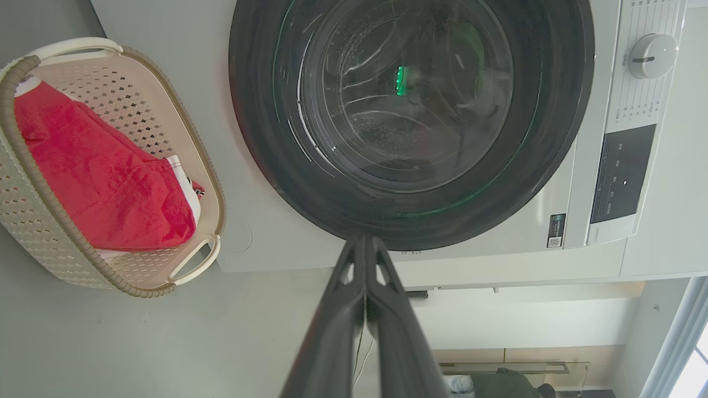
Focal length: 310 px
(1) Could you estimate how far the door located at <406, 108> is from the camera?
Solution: Measured from the camera, the door located at <406, 108> is 47.7 cm away.
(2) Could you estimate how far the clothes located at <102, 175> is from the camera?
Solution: Measured from the camera, the clothes located at <102, 175> is 38.2 cm away.
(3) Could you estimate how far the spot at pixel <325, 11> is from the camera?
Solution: Measured from the camera, the spot at pixel <325, 11> is 41.6 cm away.
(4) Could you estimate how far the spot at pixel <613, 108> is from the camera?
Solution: Measured from the camera, the spot at pixel <613, 108> is 37.5 cm away.
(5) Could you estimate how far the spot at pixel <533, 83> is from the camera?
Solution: Measured from the camera, the spot at pixel <533, 83> is 37.8 cm away.
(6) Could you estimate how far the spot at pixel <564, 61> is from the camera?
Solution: Measured from the camera, the spot at pixel <564, 61> is 34.6 cm away.
